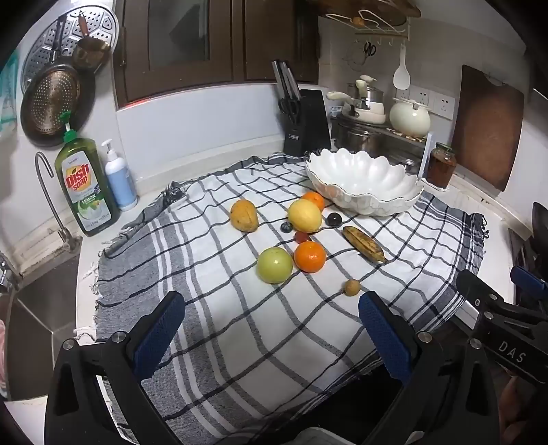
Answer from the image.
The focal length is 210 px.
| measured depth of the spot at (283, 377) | 18.6 cm |
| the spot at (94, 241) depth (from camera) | 35.5 cm |
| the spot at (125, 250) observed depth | 33.1 cm |
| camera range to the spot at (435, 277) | 27.2 cm |
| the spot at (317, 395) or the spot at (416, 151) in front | the spot at (317, 395) |
